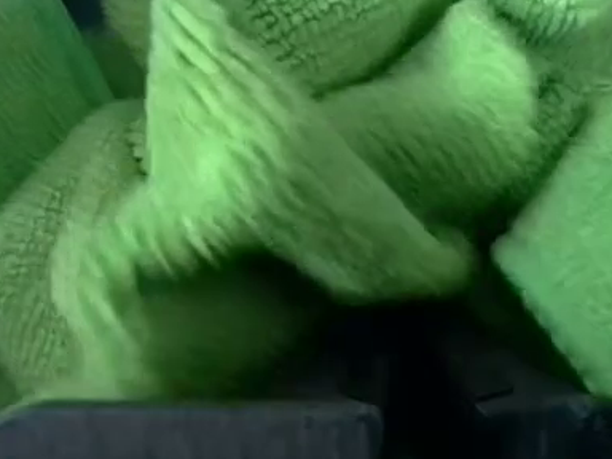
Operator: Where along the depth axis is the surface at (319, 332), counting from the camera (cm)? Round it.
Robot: roughly 8 cm
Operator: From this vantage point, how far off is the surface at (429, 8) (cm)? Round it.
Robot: roughly 9 cm
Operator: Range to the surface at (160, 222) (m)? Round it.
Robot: roughly 0.08 m
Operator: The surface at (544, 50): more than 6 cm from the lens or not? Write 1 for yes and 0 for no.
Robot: 1
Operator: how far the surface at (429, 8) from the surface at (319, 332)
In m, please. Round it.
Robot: roughly 0.06 m
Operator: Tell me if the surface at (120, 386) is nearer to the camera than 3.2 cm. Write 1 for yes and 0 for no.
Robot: 0
